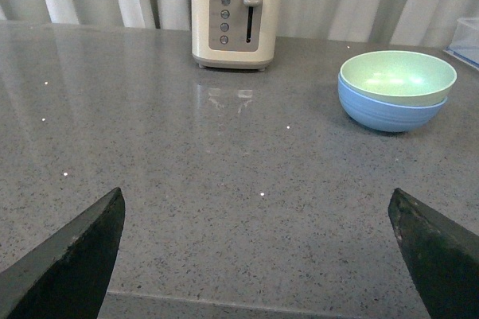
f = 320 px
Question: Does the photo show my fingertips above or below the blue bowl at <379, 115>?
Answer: below

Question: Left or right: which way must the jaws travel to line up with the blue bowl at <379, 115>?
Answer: right

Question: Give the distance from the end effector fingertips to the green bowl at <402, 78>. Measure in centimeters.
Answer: 44.7

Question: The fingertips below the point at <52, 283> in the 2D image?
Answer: no

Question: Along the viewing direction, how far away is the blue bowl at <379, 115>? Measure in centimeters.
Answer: 38.7

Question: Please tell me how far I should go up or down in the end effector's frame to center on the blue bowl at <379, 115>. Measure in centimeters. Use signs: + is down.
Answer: 10.6

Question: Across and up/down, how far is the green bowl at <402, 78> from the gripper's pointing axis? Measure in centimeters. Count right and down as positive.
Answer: 25.1, 9.1

